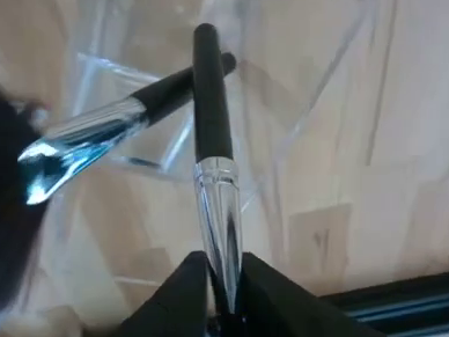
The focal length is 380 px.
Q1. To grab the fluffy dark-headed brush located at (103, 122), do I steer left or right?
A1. left

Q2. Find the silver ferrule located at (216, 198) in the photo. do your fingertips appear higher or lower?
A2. lower

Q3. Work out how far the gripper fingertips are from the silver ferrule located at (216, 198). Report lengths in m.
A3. 0.031

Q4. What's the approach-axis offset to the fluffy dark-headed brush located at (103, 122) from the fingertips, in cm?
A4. 1.1

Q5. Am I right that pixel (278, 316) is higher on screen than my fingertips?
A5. no

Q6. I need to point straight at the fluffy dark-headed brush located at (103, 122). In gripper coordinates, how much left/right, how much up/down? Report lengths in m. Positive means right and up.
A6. (-0.034, 0.039)

